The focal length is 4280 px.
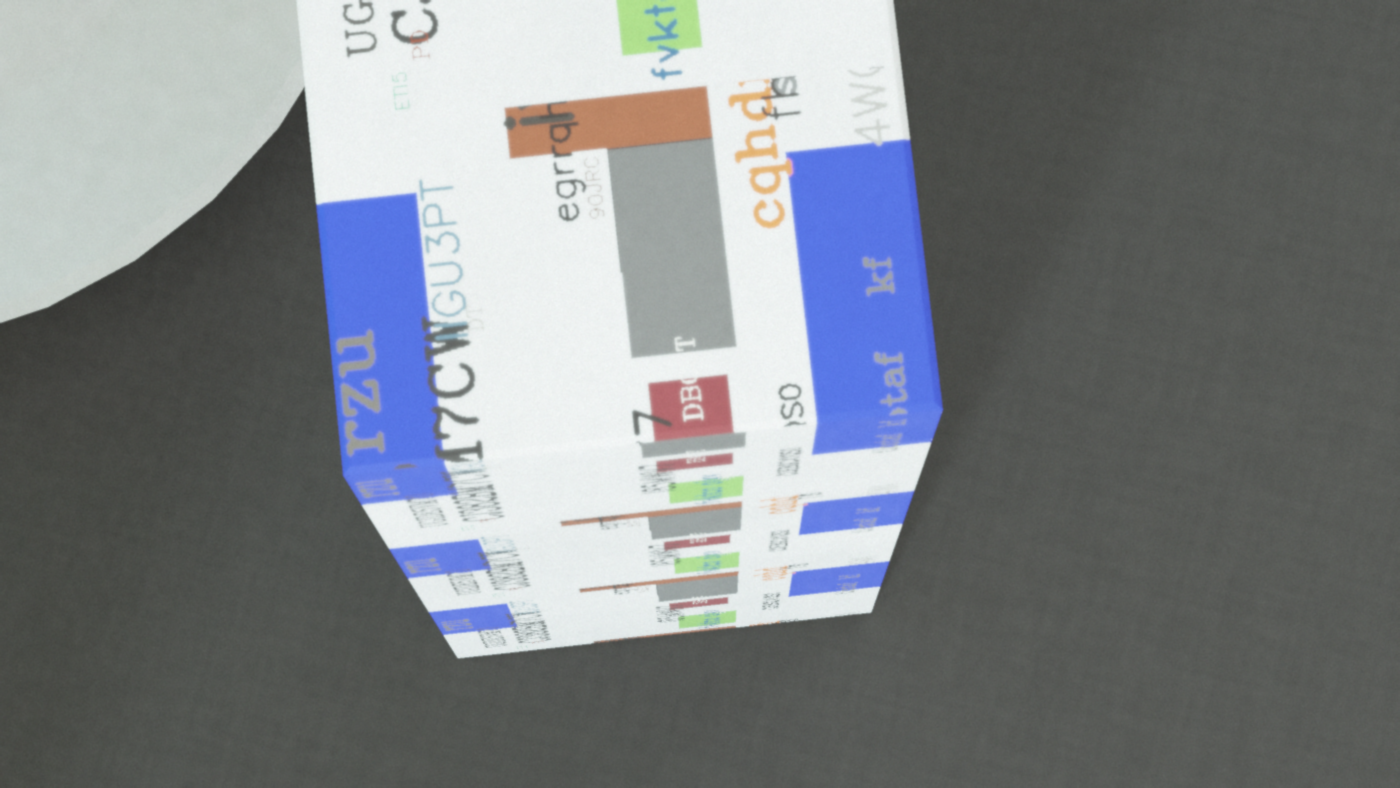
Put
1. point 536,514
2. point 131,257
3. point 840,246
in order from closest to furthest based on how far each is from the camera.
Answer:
point 840,246, point 536,514, point 131,257

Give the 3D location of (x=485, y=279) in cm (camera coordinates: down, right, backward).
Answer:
(-1.3, -2.4, -47.6)

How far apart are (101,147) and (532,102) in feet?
0.73

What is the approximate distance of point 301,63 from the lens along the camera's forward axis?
0.68 m

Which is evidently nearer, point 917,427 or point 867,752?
point 917,427

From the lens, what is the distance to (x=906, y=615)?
2.259 ft

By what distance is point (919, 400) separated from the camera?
1.556 ft

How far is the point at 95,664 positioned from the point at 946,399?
14.4cm

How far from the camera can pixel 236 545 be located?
0.69m

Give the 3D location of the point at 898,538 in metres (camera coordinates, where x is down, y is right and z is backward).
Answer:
(0.023, 0.032, -0.691)

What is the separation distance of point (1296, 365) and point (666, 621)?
0.11 metres

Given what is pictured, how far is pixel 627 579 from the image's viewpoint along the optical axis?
60.4cm

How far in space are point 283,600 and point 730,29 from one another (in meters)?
0.23

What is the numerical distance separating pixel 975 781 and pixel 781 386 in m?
0.22

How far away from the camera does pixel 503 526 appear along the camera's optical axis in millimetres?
532

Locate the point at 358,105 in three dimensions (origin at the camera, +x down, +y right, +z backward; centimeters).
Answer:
(-3.2, -3.8, -47.9)

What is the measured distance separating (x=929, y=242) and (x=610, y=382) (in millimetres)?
230

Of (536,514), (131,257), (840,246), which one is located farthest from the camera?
(131,257)

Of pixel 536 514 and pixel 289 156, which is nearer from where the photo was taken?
pixel 536 514

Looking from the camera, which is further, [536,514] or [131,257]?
[131,257]

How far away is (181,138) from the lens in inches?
26.84

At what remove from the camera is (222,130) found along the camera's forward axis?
2.227 ft

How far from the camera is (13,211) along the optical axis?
26.96 inches
